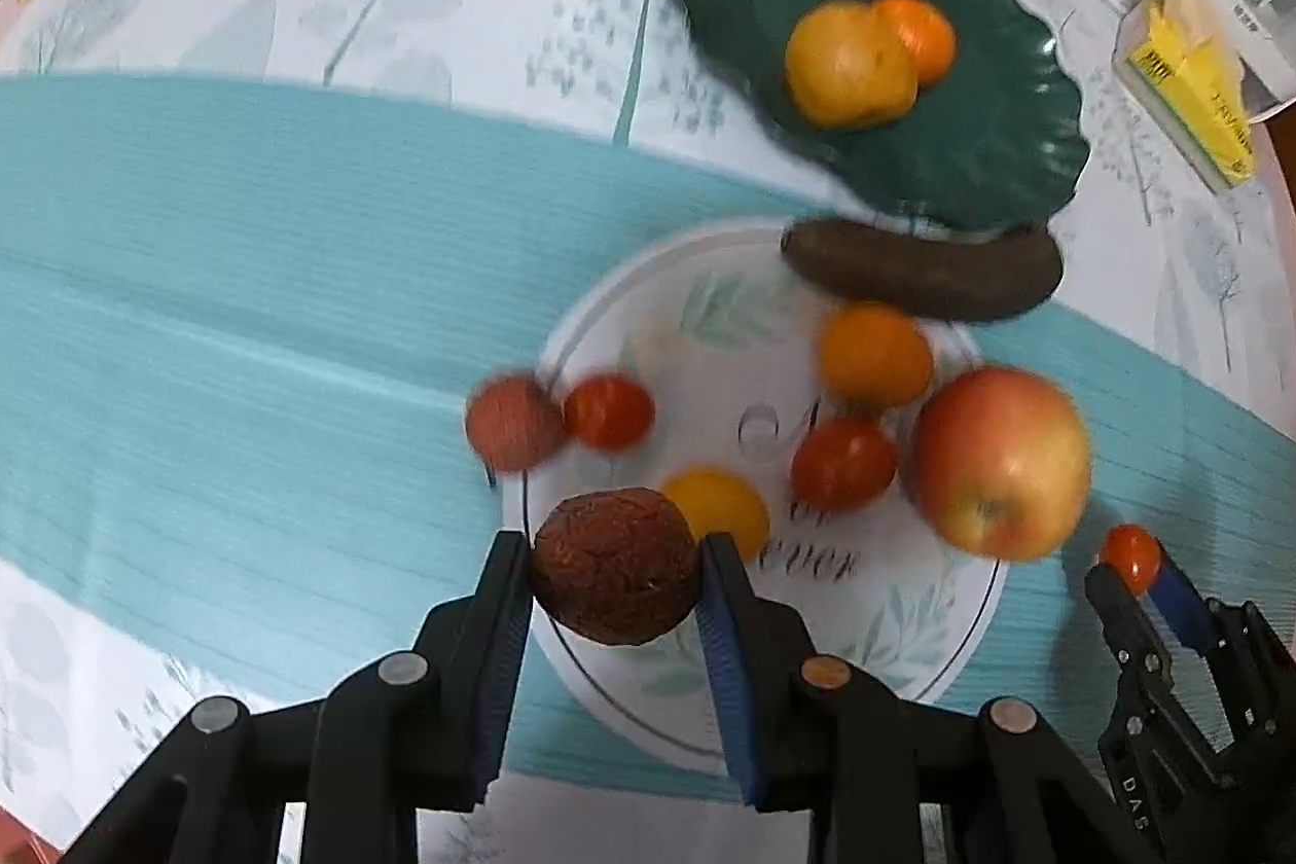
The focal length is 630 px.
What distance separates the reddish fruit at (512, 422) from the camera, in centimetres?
Its depth is about 17.8 cm.

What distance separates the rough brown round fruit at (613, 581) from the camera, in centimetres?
Its depth is about 11.0 cm.

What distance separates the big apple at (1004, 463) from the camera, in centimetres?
Its depth is about 16.2 cm.

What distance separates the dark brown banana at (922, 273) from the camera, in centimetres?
Its depth is about 20.3 cm.

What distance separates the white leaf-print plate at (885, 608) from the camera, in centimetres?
Its depth is about 20.7 cm.

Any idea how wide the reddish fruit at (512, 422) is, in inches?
About 1.1 in.

